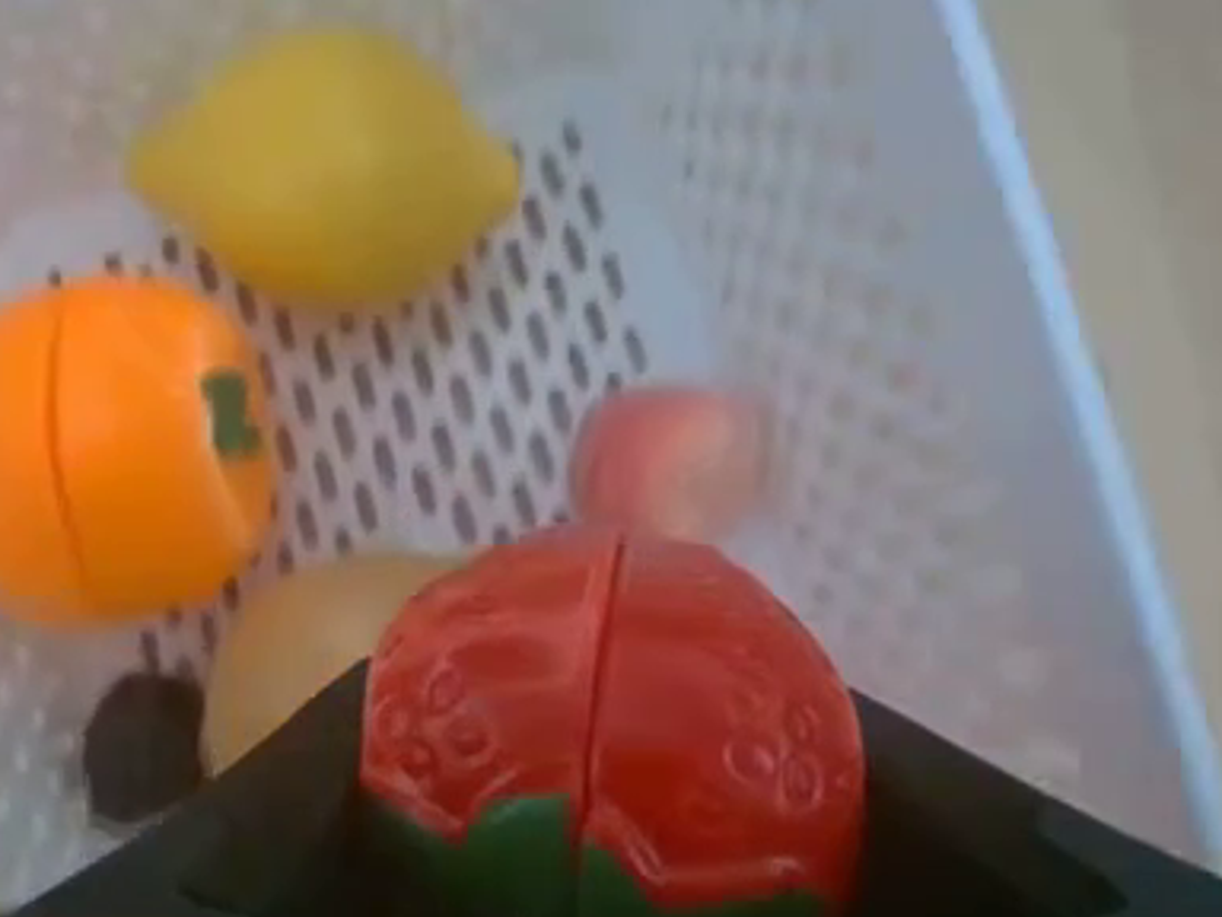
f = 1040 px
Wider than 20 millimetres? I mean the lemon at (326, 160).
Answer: Yes.
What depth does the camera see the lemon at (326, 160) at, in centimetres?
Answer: 14.8 centimetres.
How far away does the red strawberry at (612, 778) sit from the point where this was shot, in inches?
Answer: 2.8 inches.
